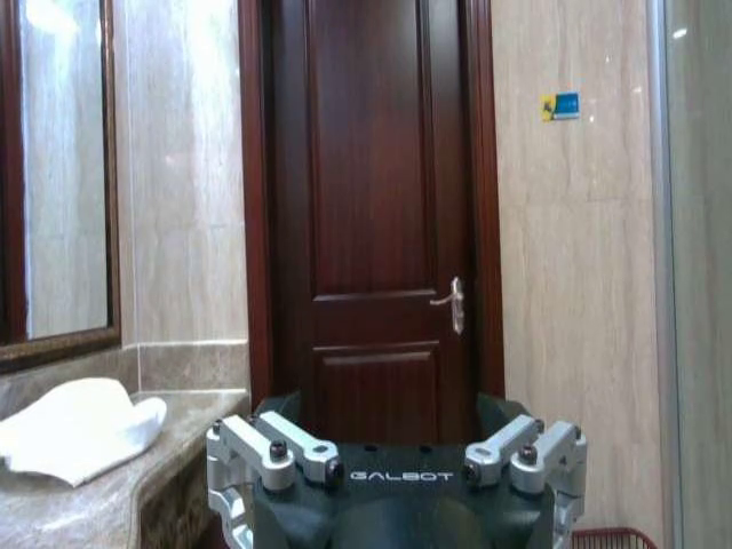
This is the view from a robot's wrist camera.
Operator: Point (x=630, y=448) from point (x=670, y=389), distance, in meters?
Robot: 0.183 meters
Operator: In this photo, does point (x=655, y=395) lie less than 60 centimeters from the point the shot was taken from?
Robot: no
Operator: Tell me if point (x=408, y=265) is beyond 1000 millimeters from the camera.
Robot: yes
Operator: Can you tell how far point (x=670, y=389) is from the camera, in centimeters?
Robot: 114.6 centimeters
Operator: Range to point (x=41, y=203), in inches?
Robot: 48.9 inches
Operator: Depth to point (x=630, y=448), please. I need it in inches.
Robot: 46.8 inches
